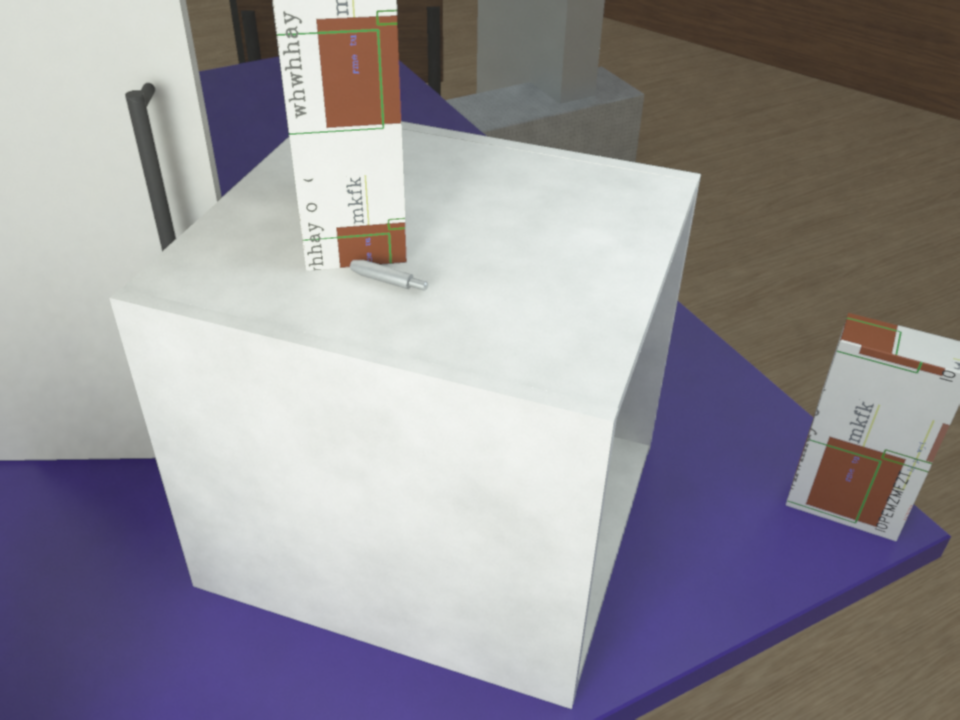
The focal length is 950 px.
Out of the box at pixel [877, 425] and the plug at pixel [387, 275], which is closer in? The plug
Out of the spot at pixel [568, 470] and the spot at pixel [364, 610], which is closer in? The spot at pixel [568, 470]
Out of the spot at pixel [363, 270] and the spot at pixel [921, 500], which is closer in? The spot at pixel [363, 270]
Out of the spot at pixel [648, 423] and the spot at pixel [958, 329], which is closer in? The spot at pixel [648, 423]
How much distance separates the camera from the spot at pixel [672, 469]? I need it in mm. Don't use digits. Eight hundred eleven millimetres
